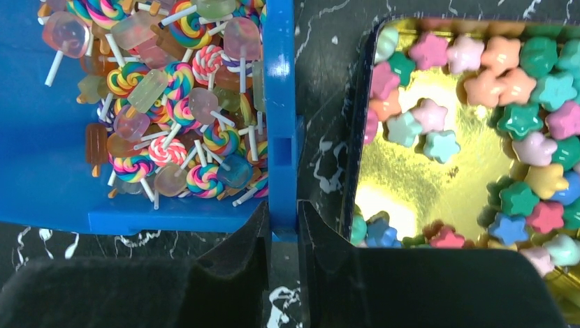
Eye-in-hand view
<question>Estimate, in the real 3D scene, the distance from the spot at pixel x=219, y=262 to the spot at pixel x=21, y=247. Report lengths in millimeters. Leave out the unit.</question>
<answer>309</answer>
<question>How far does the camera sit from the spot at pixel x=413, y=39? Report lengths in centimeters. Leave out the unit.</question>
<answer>19.5</answer>
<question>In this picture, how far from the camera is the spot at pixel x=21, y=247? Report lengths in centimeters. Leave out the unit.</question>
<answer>27.4</answer>
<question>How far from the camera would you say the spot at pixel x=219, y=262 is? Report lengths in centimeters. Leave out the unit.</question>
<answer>7.4</answer>
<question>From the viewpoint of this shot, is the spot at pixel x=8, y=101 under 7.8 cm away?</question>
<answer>No</answer>
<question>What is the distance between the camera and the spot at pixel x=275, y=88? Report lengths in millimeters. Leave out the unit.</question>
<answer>111</answer>
